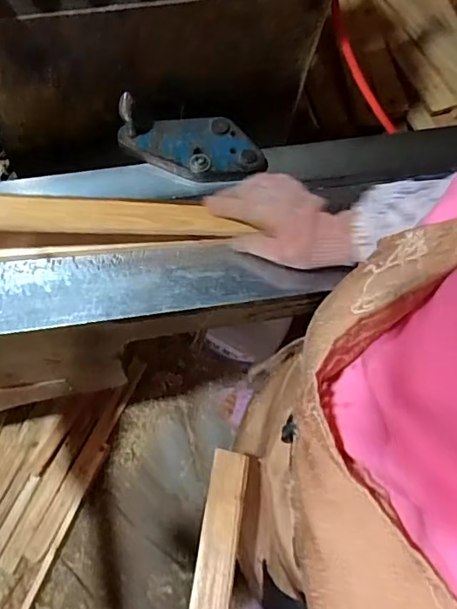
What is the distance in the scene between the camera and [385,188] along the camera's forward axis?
0.565 metres

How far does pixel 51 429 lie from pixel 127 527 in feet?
0.888

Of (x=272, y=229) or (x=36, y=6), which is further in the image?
(x=272, y=229)

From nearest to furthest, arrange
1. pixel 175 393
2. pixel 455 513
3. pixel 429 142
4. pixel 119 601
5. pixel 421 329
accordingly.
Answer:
pixel 455 513
pixel 421 329
pixel 429 142
pixel 119 601
pixel 175 393

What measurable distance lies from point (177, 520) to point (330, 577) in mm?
1029

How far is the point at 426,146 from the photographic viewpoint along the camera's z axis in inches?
26.34

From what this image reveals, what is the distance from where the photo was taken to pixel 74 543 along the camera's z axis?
1.240 meters

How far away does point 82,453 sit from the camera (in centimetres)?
128.2

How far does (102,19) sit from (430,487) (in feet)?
1.635

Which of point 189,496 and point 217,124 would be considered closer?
point 217,124

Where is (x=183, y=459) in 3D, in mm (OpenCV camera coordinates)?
(-121, 338, 1304)

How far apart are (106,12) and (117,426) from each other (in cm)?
105.2

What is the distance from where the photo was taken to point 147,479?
4.219 feet

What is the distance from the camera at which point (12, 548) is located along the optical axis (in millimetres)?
1224

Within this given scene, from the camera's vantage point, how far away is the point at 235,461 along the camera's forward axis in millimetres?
675

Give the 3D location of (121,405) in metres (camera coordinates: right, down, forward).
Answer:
(-0.281, 0.234, 1.341)

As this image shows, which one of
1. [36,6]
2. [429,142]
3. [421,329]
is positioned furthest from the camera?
[429,142]

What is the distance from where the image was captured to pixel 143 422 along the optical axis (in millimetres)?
1330

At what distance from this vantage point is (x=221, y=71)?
0.590 metres

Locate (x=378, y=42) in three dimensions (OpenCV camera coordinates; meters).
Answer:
(0.322, -0.571, 1.042)

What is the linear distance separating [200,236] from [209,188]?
0.246ft

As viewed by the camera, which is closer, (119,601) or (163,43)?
(163,43)

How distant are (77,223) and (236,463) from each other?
1.132 ft
